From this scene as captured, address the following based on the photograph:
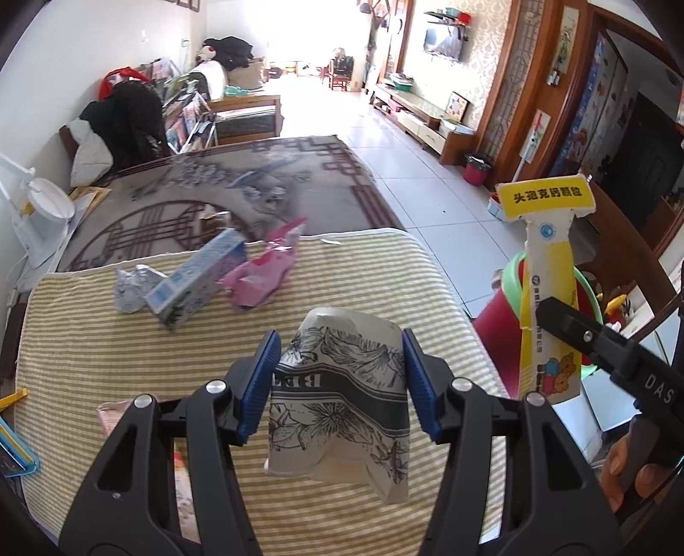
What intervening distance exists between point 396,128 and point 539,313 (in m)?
3.329

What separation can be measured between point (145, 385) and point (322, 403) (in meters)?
0.267

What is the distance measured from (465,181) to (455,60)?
1.514 meters

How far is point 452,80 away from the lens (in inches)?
87.16

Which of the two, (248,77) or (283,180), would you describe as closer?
(283,180)

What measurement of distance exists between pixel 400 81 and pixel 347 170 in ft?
11.226

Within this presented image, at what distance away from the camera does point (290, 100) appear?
3.311 metres

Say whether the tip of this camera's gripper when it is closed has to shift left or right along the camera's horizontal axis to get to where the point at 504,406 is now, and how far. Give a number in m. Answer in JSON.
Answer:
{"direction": "right", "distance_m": 0.055}

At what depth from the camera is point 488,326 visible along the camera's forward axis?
1.244ft

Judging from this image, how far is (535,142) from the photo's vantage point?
1518mm

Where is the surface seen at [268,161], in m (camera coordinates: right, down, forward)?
(-0.161, -0.241, 0.547)

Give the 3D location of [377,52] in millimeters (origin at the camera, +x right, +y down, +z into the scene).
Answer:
(638, -3669, 3322)

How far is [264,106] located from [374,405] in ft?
7.071

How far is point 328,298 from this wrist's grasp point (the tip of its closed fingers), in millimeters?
200

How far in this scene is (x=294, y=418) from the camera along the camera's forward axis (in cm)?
8.9

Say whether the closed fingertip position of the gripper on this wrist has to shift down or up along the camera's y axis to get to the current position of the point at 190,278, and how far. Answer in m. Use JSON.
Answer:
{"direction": "up", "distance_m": 0.024}

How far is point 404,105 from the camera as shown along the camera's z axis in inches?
104.64

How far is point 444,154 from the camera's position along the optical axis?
2.259 metres

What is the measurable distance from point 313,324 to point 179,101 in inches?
62.28

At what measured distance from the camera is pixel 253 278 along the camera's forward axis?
11.21 inches

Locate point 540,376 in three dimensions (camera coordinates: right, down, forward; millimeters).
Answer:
(118, 63, 112)

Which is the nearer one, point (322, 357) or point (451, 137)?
point (322, 357)

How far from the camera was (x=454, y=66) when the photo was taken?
2087 millimetres

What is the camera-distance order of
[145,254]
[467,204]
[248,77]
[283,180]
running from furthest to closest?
1. [248,77]
2. [467,204]
3. [283,180]
4. [145,254]

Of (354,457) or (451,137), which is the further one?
(451,137)

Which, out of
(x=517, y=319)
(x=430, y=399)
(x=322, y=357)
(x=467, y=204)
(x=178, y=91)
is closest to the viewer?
(x=430, y=399)

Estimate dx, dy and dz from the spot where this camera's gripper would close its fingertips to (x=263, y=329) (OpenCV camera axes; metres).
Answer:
(-0.088, 0.036, 0.162)
